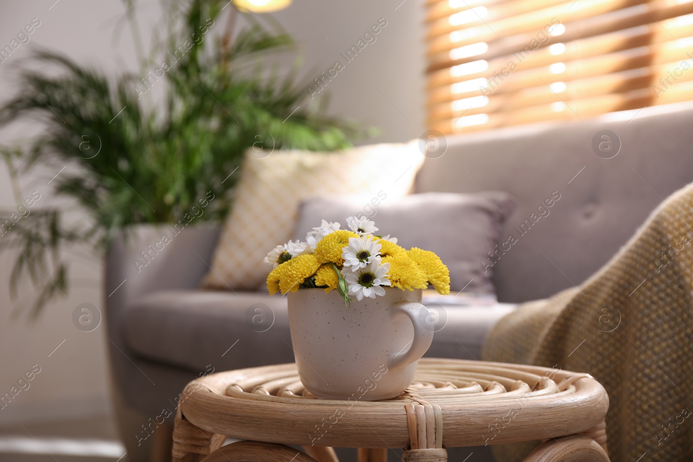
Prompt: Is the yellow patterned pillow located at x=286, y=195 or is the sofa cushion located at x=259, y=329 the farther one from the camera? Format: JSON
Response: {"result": "yellow patterned pillow"}

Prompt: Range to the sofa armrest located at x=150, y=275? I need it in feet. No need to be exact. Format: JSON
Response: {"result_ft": 6}

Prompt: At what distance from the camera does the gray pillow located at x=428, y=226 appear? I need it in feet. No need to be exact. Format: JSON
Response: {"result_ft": 5}

